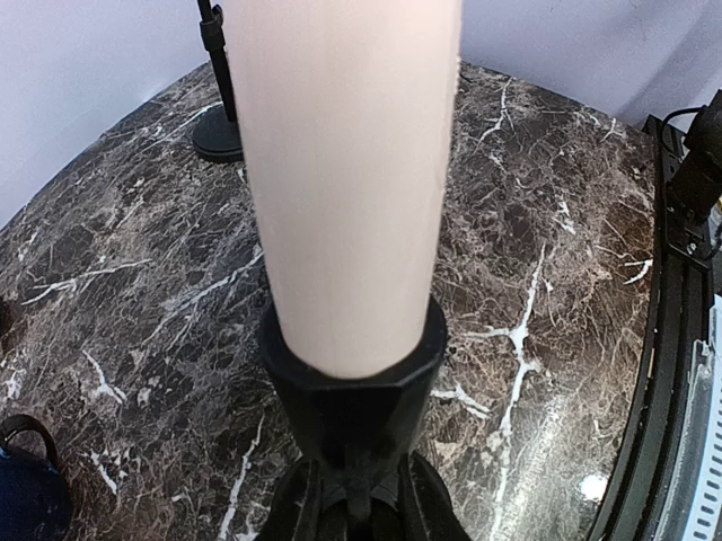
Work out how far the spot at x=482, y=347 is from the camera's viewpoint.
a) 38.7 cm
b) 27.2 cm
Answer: b
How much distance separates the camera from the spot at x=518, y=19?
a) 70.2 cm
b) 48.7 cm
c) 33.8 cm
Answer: b
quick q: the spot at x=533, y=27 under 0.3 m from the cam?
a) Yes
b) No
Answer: b
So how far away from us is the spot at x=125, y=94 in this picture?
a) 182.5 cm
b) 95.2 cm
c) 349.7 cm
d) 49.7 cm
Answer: d
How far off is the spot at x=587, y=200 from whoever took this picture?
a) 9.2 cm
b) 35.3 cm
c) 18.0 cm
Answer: b
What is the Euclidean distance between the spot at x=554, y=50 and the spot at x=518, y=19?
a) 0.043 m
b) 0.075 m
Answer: b
